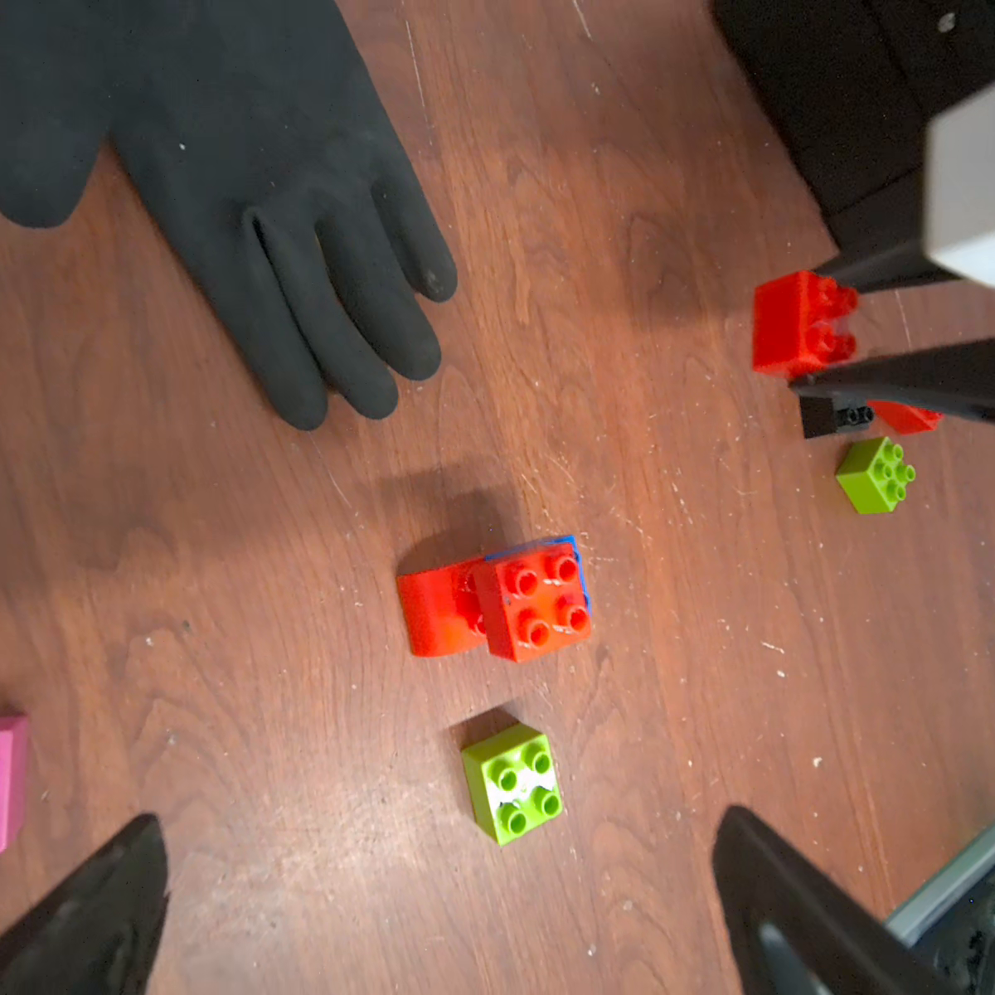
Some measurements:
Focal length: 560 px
(1) sideways move needed to align with the lime green brick at pixel (x=510, y=769)? Answer in a sentence.
Solution: Taken left-right from the claw, the lime green brick at pixel (x=510, y=769) is located 2.5 cm to the right.
(2) The black glove: how do the jaws need to move on all three axes to get there? Answer in a sentence.
Solution: Relative to the gripper's fingertips, the black glove is positioned 7.6 cm to the left, 12.2 cm up and 17.2 cm forward.
(3) How far forward must the end effector still travel before its fingertips come level with the lime green brick at pixel (x=510, y=769)? Answer in a sentence.
Solution: In the gripper's forward direction, the gap from the tips to the lime green brick at pixel (x=510, y=769) measures 9.1 cm.
